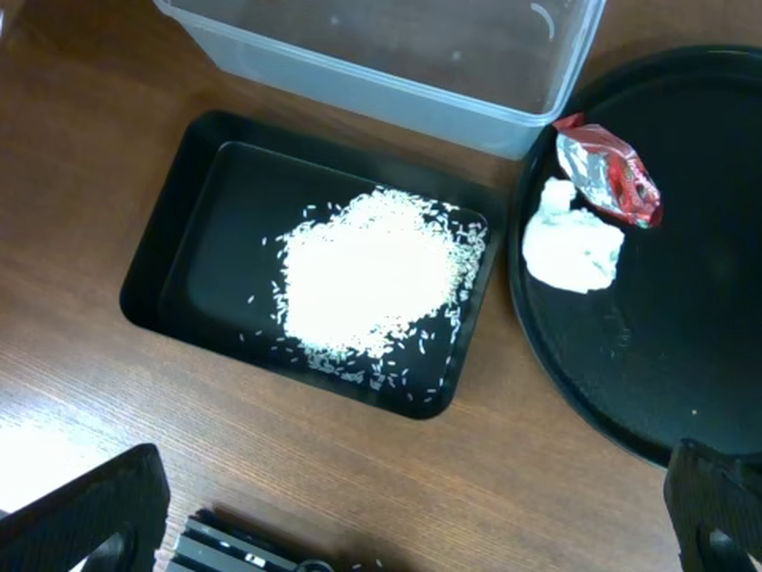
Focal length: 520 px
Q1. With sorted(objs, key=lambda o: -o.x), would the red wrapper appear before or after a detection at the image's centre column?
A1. before

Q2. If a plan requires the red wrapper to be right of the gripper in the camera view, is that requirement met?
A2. yes

